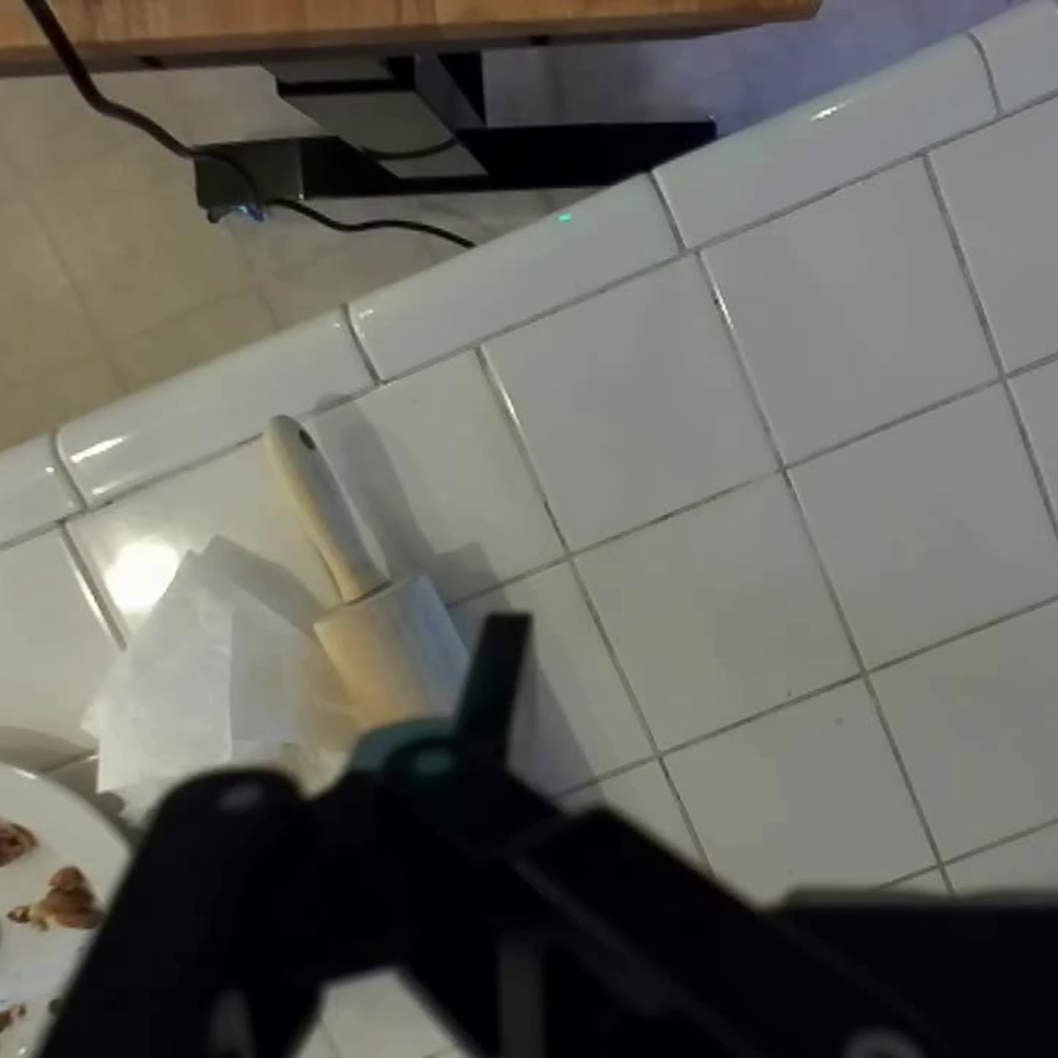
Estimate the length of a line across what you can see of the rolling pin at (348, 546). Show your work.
Physical size ≈ 14.7 cm
Edges: (293, 420), (423, 716)
Size in pixels = √((423 − 293)² + (716 − 420)²) = 323 px
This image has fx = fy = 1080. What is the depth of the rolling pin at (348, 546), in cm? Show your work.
Depth = focal length × physical size / size in pixels = 1080 × 14.7 / 323 = 49.2 cm
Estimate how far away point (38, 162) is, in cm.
132.3
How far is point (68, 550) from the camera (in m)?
0.533
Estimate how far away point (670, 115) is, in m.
1.311
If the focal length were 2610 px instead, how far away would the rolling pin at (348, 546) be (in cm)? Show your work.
Depth = focal length × physical size / size in pixels = 2610 × 14.7 / 323 = 118.8 cm
